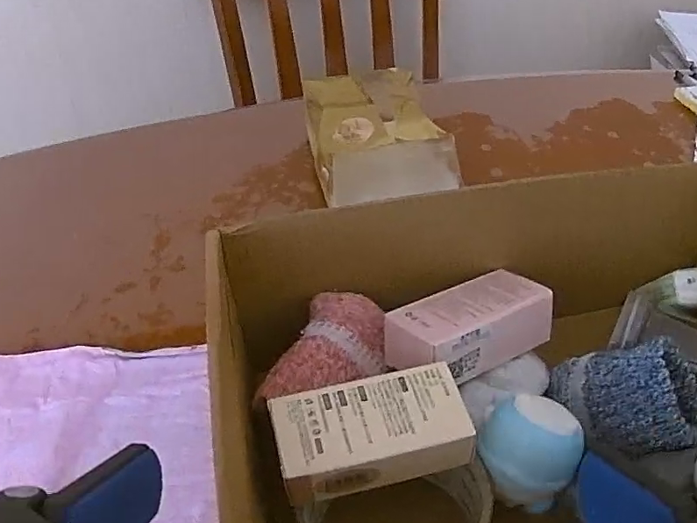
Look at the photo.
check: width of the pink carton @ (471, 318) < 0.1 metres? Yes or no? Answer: Yes
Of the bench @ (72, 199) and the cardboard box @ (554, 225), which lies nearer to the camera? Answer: cardboard box
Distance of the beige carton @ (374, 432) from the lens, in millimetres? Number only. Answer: 255
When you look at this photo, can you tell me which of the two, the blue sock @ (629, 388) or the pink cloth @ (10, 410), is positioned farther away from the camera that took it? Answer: pink cloth
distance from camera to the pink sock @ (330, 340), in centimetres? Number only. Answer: 31.2
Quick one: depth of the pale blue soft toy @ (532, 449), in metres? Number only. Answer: 0.257
